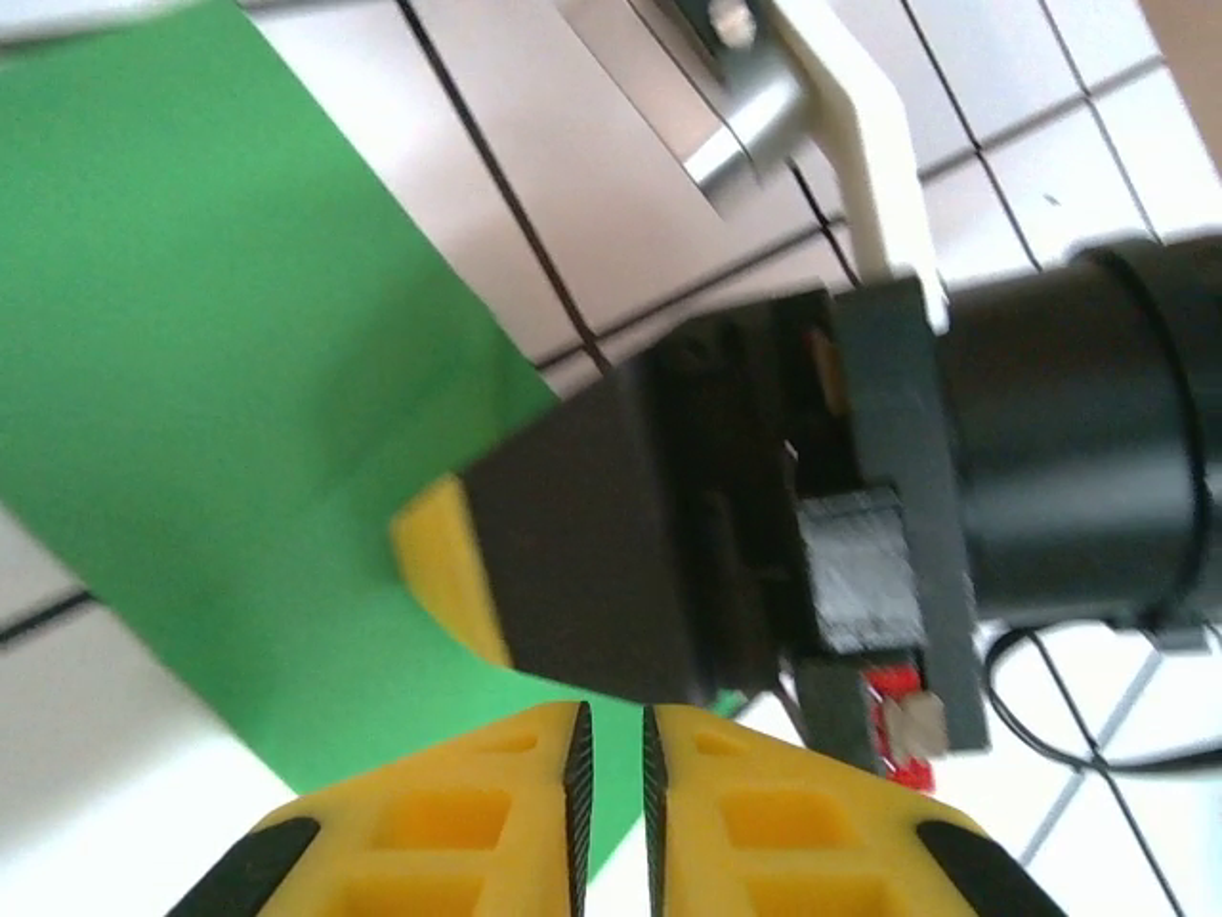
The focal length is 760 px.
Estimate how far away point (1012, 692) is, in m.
0.243
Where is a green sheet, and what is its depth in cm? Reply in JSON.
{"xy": [249, 362], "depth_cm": 15.3}
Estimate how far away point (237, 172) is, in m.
0.159
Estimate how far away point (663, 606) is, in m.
0.118
